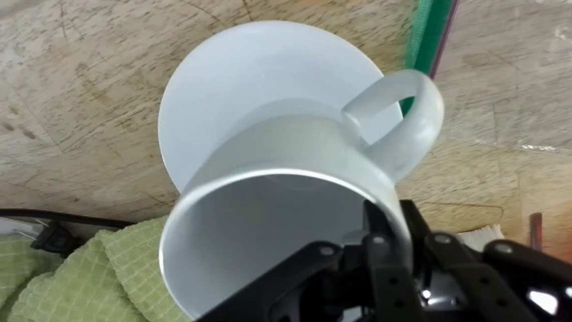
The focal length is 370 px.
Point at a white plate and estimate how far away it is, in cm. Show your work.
Pixel: (268, 61)
Edges: (158, 134), (342, 39)
Size in pixels = sqrt((342 - 158)^2 + (134 - 39)^2) = 207 px
Real size: about 13.8 cm
Depth = focal length * real size / size in pixels = 370 * 13.8 / 207 = 24.7 cm
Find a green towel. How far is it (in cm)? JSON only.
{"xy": [94, 311], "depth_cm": 29.0}
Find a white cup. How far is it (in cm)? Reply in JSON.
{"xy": [279, 188], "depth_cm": 22.9}
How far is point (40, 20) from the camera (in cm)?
22.8
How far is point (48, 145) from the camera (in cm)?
27.1
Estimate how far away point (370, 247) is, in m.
0.12
